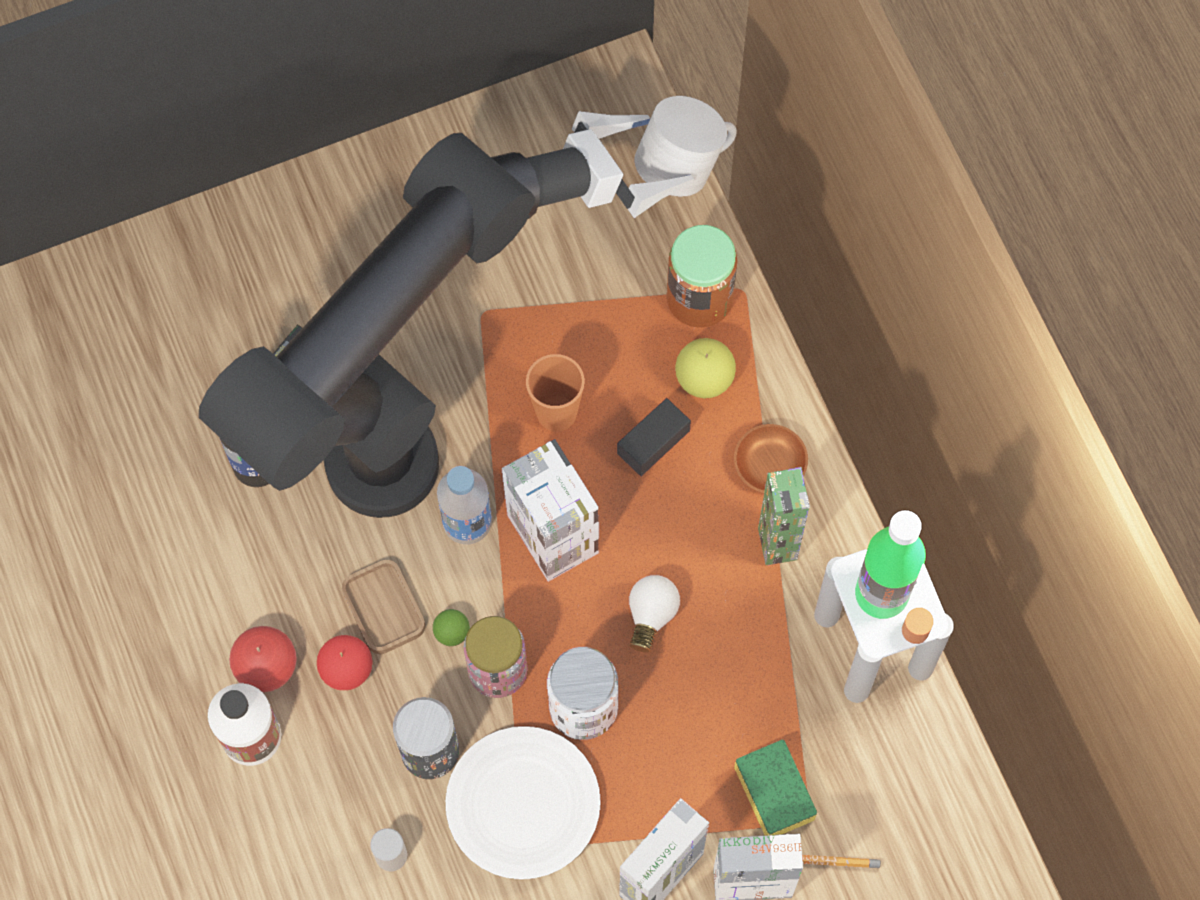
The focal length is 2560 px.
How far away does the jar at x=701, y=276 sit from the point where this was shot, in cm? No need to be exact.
295 centimetres
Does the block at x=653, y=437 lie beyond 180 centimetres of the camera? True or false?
true
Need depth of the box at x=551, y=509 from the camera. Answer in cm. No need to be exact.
282 centimetres
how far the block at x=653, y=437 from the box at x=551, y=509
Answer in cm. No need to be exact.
22 centimetres
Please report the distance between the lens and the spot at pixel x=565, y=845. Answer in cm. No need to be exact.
285 centimetres
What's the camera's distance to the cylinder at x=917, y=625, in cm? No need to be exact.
273 centimetres
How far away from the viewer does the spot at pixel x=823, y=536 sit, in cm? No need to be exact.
299 centimetres
